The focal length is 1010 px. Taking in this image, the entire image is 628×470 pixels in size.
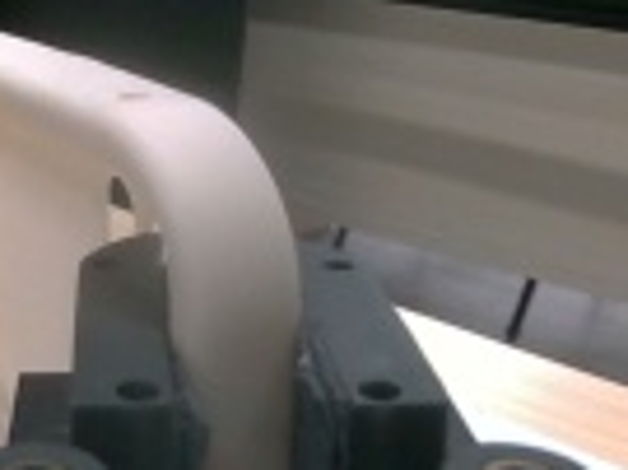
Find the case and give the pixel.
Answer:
[72, 281]

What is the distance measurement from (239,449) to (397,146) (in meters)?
1.641

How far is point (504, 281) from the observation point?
5.658 ft

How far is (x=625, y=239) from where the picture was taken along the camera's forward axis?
5.077ft

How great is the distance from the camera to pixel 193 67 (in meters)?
1.504

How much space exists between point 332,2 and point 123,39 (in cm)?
35.6

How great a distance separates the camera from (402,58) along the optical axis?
1.664m

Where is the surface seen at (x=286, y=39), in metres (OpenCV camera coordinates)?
(-0.054, -0.337, 1.777)

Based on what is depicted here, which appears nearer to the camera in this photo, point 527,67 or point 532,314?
point 527,67

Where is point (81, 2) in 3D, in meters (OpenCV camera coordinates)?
(-0.371, -0.372, 1.585)

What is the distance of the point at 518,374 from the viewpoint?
1.709ft

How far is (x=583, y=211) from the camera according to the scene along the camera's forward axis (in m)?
1.570

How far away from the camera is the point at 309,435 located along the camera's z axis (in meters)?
0.084

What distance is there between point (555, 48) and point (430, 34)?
0.196m

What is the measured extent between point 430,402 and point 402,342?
0.034 feet

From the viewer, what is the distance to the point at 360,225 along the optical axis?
180.8 centimetres

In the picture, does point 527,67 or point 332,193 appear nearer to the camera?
point 527,67
